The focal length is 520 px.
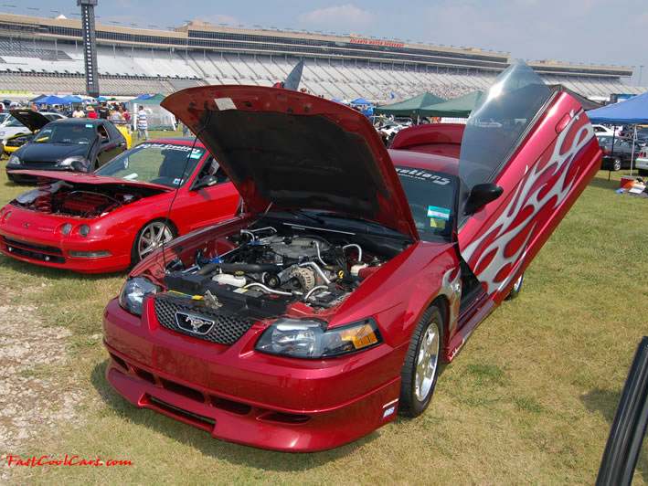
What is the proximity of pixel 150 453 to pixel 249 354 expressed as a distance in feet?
2.78

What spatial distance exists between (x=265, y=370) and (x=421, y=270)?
3.69 ft

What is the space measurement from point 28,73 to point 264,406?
3096 inches

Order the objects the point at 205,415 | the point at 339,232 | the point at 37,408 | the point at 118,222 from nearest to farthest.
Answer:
the point at 205,415, the point at 37,408, the point at 339,232, the point at 118,222

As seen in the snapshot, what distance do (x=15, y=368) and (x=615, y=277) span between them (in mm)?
6051

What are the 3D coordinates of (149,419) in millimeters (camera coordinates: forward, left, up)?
(3138, 1054, -1068)

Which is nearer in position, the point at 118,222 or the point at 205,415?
the point at 205,415

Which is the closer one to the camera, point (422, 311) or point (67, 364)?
point (422, 311)

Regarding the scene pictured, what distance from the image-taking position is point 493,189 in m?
3.40

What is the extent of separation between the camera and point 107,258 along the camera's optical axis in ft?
17.1

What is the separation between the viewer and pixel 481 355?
13.4 feet

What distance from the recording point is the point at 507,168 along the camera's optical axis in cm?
378

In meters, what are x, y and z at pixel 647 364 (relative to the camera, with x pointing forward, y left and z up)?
(1.34, -0.83, -0.31)

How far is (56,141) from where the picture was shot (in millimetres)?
11168

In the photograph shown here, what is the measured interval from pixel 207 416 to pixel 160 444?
45 centimetres

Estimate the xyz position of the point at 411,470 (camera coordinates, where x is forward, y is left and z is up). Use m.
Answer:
(2.77, -0.47, -1.21)

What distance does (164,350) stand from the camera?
277 cm

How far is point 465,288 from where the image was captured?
4.03m

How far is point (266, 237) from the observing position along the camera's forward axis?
161 inches

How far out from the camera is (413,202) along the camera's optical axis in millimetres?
3924

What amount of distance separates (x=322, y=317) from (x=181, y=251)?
1.56m

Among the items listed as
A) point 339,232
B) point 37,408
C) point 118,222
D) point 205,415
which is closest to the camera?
point 205,415

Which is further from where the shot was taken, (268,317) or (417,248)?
(417,248)
